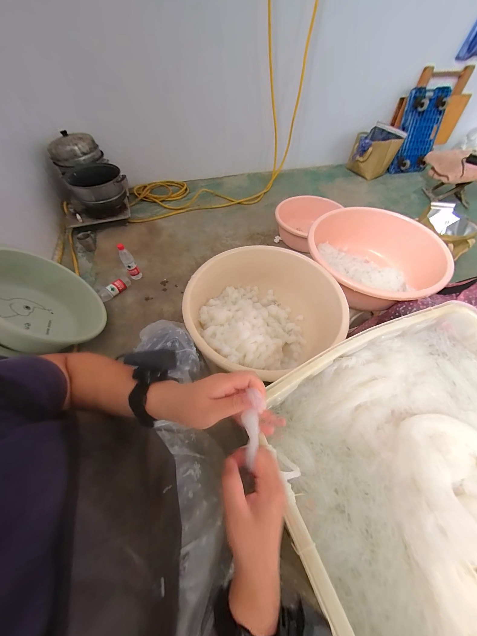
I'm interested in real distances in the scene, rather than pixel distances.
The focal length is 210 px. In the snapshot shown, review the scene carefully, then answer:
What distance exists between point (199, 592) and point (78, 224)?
1.761m

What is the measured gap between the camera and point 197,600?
0.297 meters

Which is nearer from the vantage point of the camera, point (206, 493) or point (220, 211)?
point (206, 493)

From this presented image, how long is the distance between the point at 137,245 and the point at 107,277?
30.1 centimetres

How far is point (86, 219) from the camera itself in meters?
1.356

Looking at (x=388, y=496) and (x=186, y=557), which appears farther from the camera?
(x=388, y=496)

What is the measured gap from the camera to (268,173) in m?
1.973

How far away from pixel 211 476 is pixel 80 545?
33.2cm

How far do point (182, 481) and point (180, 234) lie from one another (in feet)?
4.771

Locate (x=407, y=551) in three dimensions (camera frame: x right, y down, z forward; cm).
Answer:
(29.5, 40.6, 37.1)

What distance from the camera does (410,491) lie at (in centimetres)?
40.7

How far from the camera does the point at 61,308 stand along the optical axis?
987 millimetres

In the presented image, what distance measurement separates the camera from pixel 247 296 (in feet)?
2.629

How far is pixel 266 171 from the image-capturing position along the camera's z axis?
195.6 centimetres

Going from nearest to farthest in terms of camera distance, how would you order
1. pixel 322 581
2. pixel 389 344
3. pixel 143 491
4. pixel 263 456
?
pixel 143 491
pixel 263 456
pixel 322 581
pixel 389 344

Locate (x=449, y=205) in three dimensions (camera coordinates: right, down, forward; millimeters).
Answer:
(1186, -632, 1198)

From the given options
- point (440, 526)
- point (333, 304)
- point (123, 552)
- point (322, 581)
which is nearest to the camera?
point (123, 552)

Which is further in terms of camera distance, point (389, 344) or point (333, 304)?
point (333, 304)

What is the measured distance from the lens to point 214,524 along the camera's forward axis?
36.4 centimetres

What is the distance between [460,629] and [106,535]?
21.78 inches

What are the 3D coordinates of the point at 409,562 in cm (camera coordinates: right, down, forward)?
(29.2, 41.8, 36.4)

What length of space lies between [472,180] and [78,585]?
2540 mm

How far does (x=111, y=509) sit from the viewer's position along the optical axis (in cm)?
19.7
